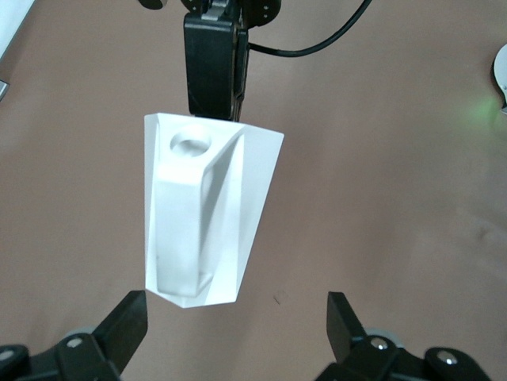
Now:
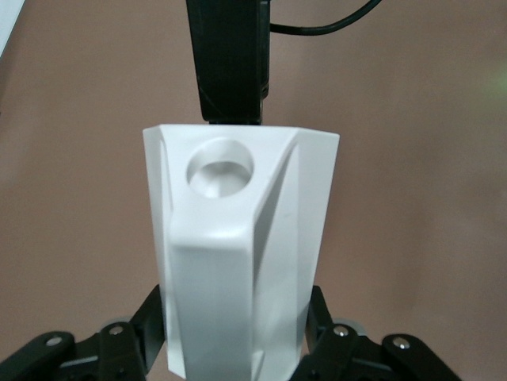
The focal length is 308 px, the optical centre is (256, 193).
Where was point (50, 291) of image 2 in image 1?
[39, 256]
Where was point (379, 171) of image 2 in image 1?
[352, 179]
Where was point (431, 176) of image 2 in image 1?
[398, 189]
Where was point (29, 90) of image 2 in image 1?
[40, 68]
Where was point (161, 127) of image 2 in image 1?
[158, 114]
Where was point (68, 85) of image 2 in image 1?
[77, 68]
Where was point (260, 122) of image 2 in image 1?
[232, 119]
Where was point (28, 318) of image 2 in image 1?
[15, 278]
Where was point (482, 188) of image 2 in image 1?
[442, 205]
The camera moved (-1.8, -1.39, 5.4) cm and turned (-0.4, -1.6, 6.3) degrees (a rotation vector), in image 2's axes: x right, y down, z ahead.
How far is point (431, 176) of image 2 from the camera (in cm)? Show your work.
Same point in image 1: (398, 189)
Lens distortion: small
With the camera's turn undone = (398, 189) rotated by (0.4, 1.6, -6.3) degrees = (407, 171)
Parallax in x = 407 - 431 = -24 px
Pixels from centre = 407 - 256 = 151 px
Depth = (focal length × move right - pixels from centre × move ahead) / parallax = (308 × (-1.8) - 151 × 5.4) / (-24) = (-554.4 - 815.4) / (-24) = -1369.8 / (-24) = 57.1 cm
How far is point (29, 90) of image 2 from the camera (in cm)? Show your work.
Same point in image 1: (40, 68)
Lens distortion: small
With the camera's turn undone = (40, 68) rotated by (0.4, 1.6, -6.3) degrees = (40, 92)
Parallax in x = 40 - 29 = 11 px
Pixels from centre = 40 - 256 = -216 px
Depth = (focal length × move right - pixels from centre × move ahead) / parallax = (308 × (-1.8) - (-216) × 5.4) / 11 = (-554.4 - (-1166.4)) / 11 = 612 / 11 = 55.6 cm
